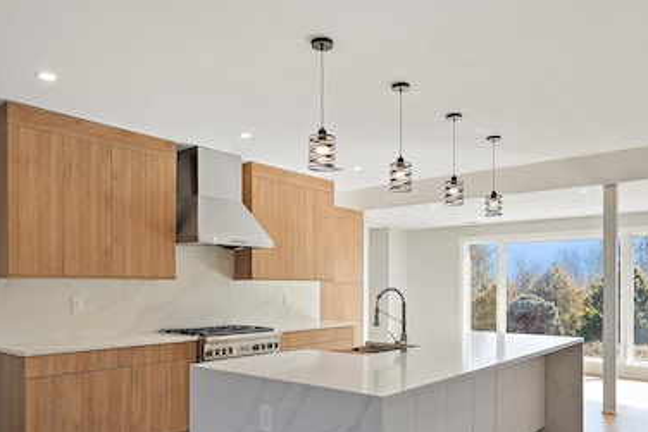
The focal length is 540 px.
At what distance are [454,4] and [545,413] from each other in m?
3.46

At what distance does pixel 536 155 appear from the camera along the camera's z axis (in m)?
5.25

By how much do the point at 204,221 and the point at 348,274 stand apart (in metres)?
3.12

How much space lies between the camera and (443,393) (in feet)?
9.60

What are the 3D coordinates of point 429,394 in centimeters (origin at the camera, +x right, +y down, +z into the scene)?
(57, 96, 280)

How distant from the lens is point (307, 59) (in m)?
3.05

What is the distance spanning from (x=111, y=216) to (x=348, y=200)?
3719 millimetres

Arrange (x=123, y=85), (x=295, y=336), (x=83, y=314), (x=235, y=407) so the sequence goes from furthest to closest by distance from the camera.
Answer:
1. (x=295, y=336)
2. (x=83, y=314)
3. (x=123, y=85)
4. (x=235, y=407)

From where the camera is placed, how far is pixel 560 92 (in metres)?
3.54

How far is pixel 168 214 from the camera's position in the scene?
4653 mm

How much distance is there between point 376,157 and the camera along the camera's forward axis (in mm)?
5241

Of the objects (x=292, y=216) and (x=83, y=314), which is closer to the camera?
(x=83, y=314)

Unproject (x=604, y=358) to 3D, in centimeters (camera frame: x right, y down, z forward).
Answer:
(280, 143, 529)

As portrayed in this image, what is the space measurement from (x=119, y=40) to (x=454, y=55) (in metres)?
1.74

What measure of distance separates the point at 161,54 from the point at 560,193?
4.50 m

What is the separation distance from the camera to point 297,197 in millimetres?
5987

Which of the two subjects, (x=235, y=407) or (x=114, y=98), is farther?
(x=114, y=98)

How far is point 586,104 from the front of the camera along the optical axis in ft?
12.4

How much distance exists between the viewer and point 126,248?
4.30 m

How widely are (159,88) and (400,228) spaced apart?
6505mm

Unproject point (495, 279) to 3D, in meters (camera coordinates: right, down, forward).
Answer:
(2.85, 1.07, 8.94)

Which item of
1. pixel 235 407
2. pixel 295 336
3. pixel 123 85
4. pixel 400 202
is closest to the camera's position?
pixel 235 407

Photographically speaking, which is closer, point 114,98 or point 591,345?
point 114,98
